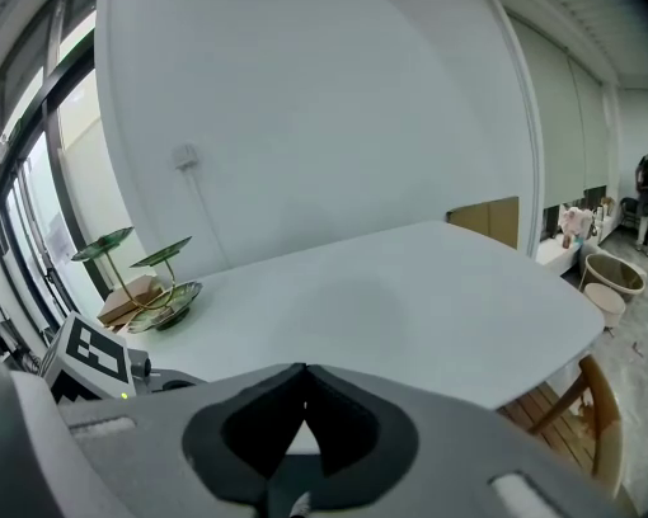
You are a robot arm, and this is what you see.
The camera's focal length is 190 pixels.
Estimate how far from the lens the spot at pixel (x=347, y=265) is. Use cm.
49.1 centimetres.
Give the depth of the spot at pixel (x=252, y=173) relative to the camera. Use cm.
67.7 centimetres.
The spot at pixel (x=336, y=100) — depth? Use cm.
63.0 centimetres.
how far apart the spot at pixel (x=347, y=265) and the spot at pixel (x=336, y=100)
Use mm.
640 millimetres.
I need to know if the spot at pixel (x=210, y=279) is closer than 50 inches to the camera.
Yes.
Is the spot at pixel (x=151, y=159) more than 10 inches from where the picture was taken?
Yes.
